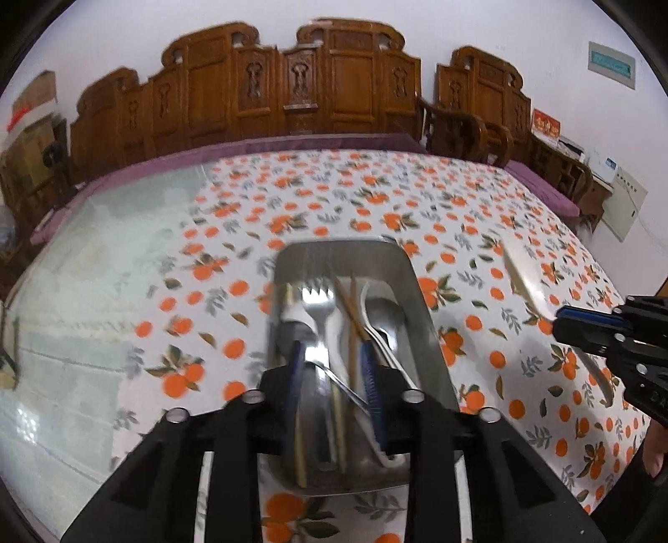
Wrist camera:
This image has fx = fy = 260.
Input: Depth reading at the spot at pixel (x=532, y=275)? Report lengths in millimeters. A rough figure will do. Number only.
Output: 125
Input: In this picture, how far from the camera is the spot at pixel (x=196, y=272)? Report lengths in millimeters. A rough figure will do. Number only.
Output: 281
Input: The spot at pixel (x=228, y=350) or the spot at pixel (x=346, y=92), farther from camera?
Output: spot at pixel (x=346, y=92)
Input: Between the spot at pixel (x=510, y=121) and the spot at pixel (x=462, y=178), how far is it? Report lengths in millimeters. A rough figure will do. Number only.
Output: 1165
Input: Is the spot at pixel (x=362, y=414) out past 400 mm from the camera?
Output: No.
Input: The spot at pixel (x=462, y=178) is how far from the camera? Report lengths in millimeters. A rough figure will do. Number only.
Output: 515
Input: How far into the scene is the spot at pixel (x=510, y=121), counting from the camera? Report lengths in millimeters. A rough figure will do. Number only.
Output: 1027
